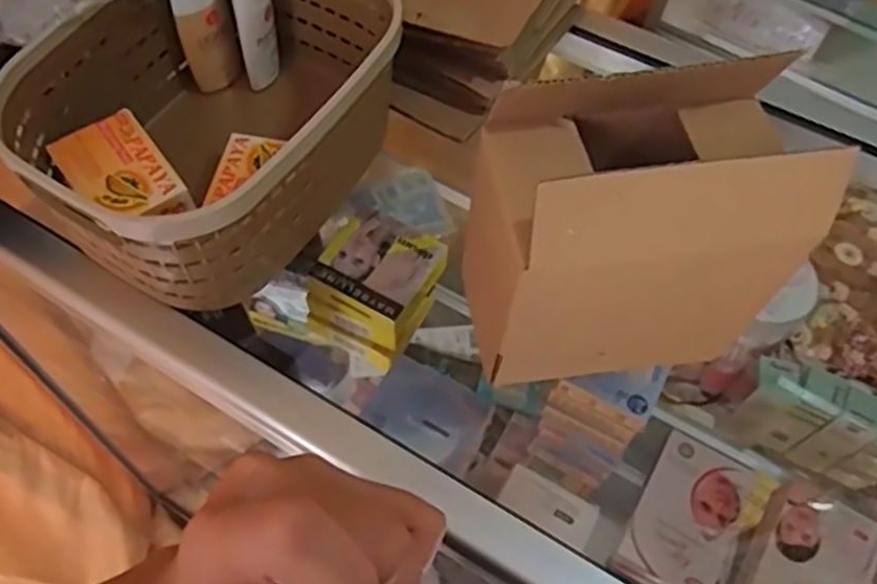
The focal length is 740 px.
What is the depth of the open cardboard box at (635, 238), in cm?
35.3
